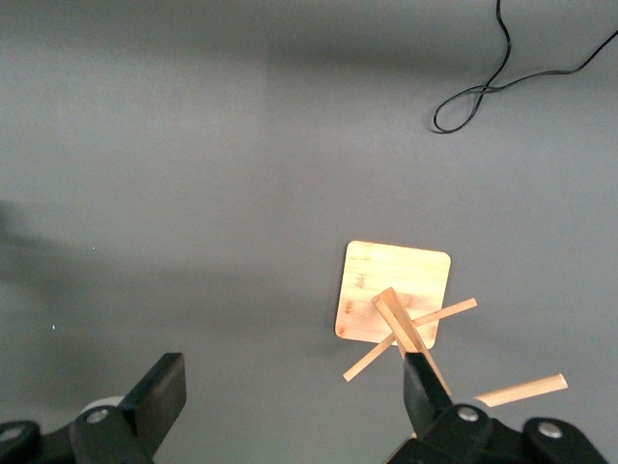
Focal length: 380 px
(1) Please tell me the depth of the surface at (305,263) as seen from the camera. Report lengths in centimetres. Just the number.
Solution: 59.7
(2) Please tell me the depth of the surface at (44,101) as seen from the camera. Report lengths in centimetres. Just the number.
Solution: 57.2
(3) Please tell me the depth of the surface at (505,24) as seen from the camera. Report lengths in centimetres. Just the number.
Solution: 52.9
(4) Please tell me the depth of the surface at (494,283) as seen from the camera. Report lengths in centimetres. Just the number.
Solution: 59.0
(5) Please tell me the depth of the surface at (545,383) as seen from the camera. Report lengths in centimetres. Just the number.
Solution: 26.0
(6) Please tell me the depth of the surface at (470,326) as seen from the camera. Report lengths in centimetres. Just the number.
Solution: 60.3
